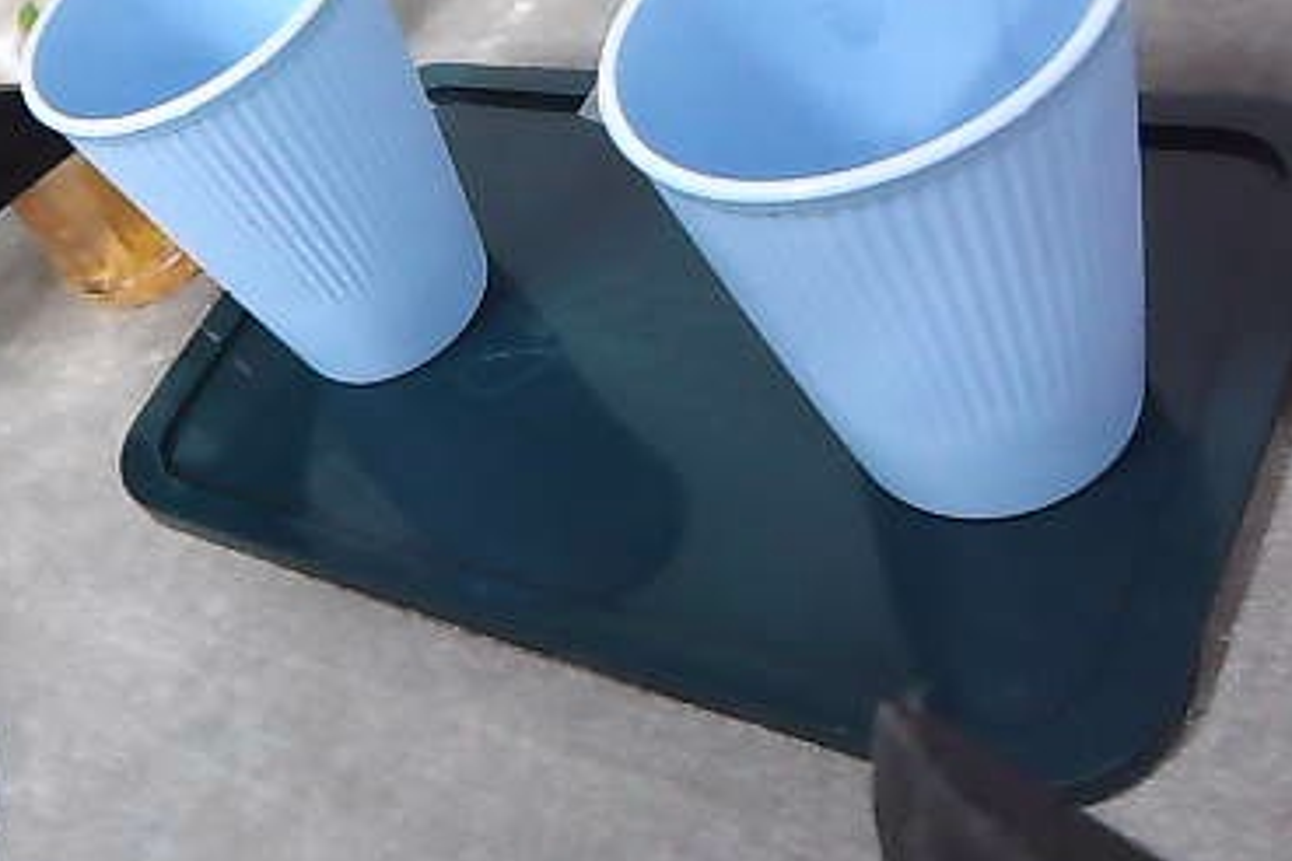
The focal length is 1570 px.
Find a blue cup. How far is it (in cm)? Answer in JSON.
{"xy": [866, 75], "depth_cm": 29.2}
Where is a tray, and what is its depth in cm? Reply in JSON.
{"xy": [600, 484], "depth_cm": 34.9}
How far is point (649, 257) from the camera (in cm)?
38.5
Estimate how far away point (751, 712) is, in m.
0.300
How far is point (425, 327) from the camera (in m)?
0.388
